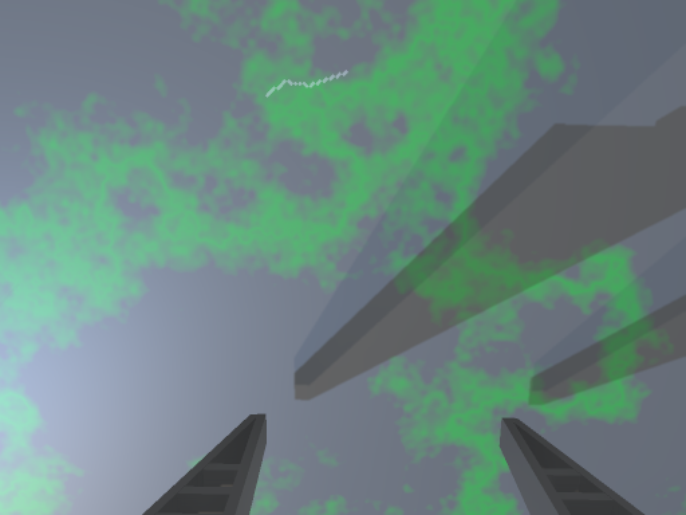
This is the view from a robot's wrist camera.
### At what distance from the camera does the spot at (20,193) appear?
13.4 centimeters.

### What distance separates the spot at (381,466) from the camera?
15.0 centimeters.

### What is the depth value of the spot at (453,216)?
13.4 centimeters.

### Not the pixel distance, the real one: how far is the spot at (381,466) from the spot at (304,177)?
8.0 centimeters.

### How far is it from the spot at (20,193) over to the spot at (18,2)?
4.3 centimeters.

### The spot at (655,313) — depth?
13.9 centimeters.

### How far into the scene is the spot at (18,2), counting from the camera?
12.4 centimeters.

